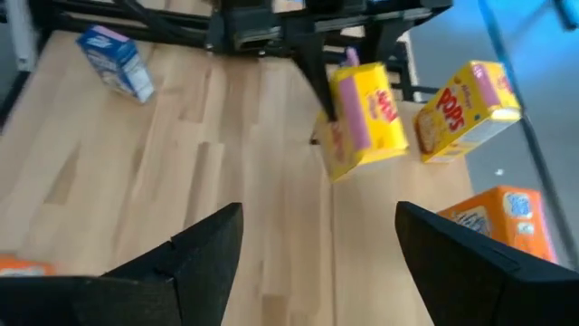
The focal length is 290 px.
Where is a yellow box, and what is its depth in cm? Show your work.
Position in the image: (473, 108)
Edge pixels: (418, 139), (508, 82)
Apparent size = √((508 - 418)² + (139 - 82)²) = 107 px
Actual size ≈ 12.3 cm
Depth = focal length · actual size / apparent size = 290 · 12.3 / 107 = 33.3 cm
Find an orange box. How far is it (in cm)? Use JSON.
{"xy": [501, 213], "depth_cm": 24.9}
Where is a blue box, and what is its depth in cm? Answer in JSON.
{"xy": [109, 49], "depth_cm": 43.3}
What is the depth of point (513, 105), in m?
0.30
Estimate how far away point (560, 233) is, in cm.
154.5
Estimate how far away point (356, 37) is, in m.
0.67
